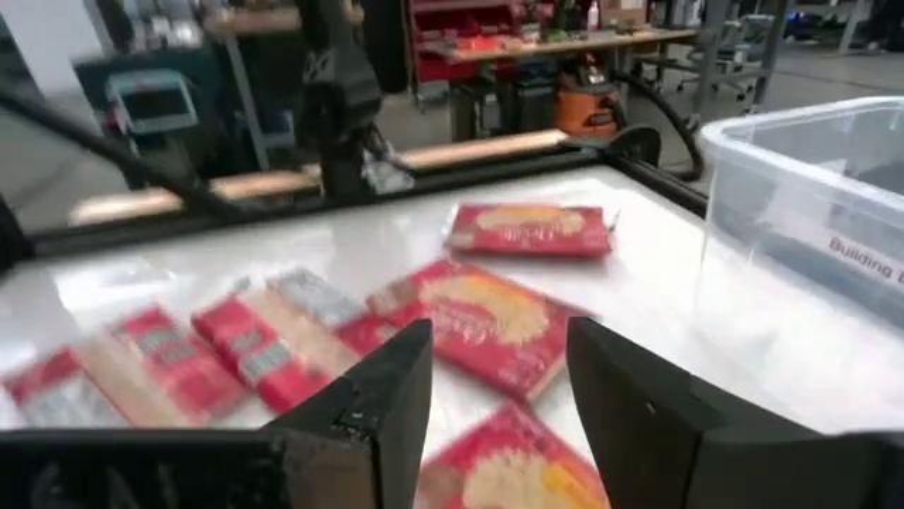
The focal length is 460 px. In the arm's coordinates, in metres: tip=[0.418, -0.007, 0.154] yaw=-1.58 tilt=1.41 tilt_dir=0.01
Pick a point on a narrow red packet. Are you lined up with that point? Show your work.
Narrow red packet: at (513, 228)
Going straight down, the gripper lands: below the picture
Error right in the picture ≈ 0.037 m
Error up in the picture ≈ 0.324 m
Picture right, in the arm's axes = (cos(yaw), sin(yaw)) = (cos(-1.58), sin(-1.58)) = (-0.009, -1.000)
Picture up, in the arm's axes = (-sin(yaw), cos(yaw)) = (1.000, -0.009)
Move = error right × picture right + error up × picture up = 0.037 × (-0.009, -1.000) + 0.324 × (1.000, -0.009) = (0.324, -0.040) m
Goal = tip + move = (0.418, -0.007) + (0.324, -0.040) = (0.742, -0.047) m
Distance to move = √(0.324² + (-0.040)²) = 0.326 m
Lined up (within 0.02 m)? 0.326 ≥ 0.02, so no
